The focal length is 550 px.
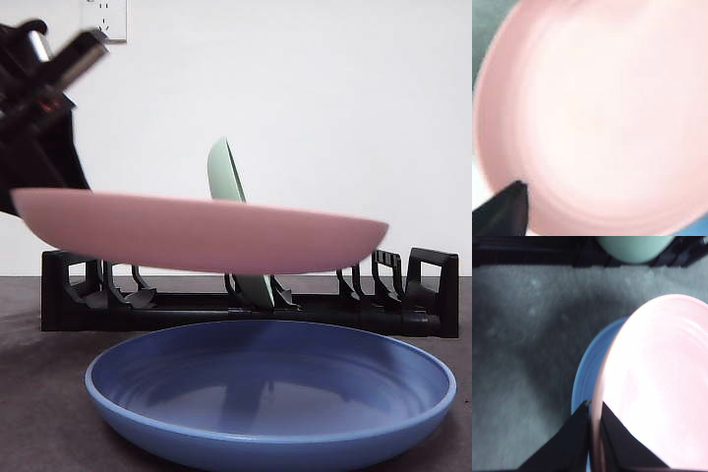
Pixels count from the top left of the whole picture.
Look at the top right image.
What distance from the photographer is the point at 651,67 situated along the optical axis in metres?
0.331

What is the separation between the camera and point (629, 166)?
0.314 meters

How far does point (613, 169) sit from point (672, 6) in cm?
10.5

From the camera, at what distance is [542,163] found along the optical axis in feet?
1.116

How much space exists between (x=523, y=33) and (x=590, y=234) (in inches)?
5.72

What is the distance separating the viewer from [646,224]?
0.931 ft

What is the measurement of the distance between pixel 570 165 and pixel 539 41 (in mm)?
90

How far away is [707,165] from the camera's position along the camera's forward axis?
0.929 feet

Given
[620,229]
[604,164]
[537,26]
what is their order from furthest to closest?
[537,26], [604,164], [620,229]

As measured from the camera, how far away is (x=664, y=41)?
1.083 ft

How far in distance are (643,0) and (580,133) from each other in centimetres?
9.2

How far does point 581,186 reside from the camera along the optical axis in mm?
324

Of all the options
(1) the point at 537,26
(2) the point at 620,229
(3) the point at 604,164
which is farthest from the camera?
(1) the point at 537,26

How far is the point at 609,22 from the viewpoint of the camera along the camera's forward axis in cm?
35.2

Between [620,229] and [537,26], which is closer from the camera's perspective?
[620,229]

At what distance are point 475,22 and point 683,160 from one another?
1.253 ft

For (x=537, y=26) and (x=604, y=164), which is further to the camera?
(x=537, y=26)

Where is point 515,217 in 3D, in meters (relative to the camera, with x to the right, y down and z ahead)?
(-0.015, 0.020, 0.117)

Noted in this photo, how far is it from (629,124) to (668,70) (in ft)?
0.129

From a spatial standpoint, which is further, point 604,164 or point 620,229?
point 604,164

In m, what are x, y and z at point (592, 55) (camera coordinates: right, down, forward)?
(0.001, -0.040, 0.353)

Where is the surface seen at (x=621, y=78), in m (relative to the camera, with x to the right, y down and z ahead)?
(0.019, -0.024, 0.338)

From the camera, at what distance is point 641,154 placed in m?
0.314
